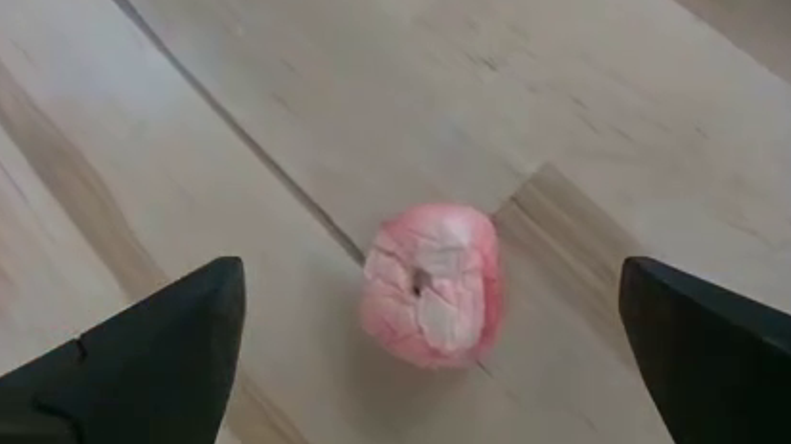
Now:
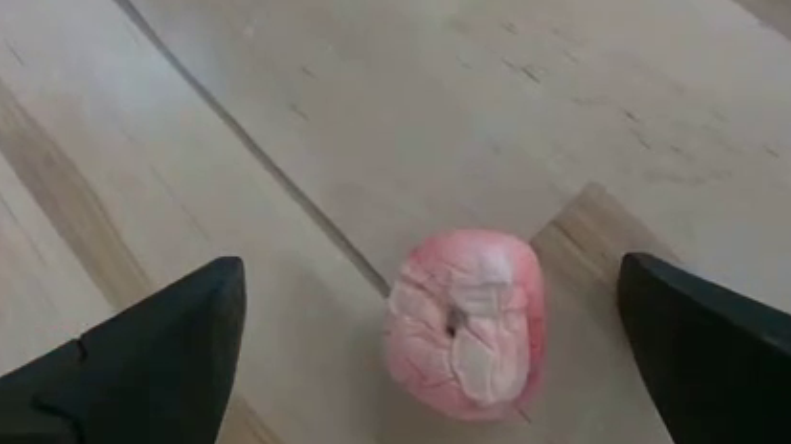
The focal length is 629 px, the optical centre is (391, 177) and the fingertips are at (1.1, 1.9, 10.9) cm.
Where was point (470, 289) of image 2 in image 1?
[433, 254]
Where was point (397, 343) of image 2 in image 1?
[371, 304]
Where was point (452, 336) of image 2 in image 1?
[417, 295]
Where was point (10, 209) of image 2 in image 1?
[23, 195]
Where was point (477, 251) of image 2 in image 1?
[440, 221]
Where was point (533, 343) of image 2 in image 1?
[488, 299]
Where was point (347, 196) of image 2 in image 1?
[327, 177]
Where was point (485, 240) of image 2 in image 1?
[447, 211]
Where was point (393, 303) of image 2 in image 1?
[368, 269]
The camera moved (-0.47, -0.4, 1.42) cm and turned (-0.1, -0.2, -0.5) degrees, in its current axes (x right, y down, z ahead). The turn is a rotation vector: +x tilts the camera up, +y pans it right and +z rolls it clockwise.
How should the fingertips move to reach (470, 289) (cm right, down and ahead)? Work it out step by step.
Match in image 1: (433, 254)
Lens distortion: small
Without the rotation = (433, 254) rotated by (0.1, 0.2, 0.5) degrees = (435, 253)
Shift in y = 253 - 289 = -36 px
Pixels from centre = 253 - 177 = 76 px
Depth = (focal length * move down - pixels from centre * move ahead) / shift = (629 * (-0.4) - 76 * 1.42) / (-36) = (-251.6 - 107.92) / (-36) = -359.52 / (-36) = 10.0 cm
Right of the camera = (x - centre x) * depth / focal length = (470 - 391) * 10.0 / 629 = 1.3 cm
Down from the camera = (y - centre y) * depth / focal length = (289 - 177) * 10.0 / 629 = 1.8 cm
Offset = (right, down, depth) - fingertips = (1.3, 1.8, 10.0) - (1.1, 1.9, 10.9) = (0.2, -0.1, -0.9) cm
Between the fingers? yes
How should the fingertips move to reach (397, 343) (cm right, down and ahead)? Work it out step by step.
Match in image 1: (371, 304)
Lens distortion: small
Without the rotation = (371, 304) rotated by (0.1, 0.2, 0.5) degrees = (372, 303)
Shift in y = 303 - 343 = -40 px
Pixels from centre = 303 - 177 = 126 px
Depth = (focal length * move down - pixels from centre * move ahead) / shift = (629 * (-0.4) - 126 * 1.42) / (-40) = (-251.6 - 178.92) / (-40) = -430.52 / (-40) = 10.8 cm
Right of the camera = (x - centre x) * depth / focal length = (397 - 391) * 10.8 / 629 = 0.1 cm
Down from the camera = (y - centre y) * depth / focal length = (343 - 177) * 10.8 / 629 = 2.9 cm
Offset = (right, down, depth) - fingertips = (0.1, 2.9, 10.8) - (1.1, 1.9, 10.9) = (-1.0, 1.0, -0.1) cm
Between the fingers? yes
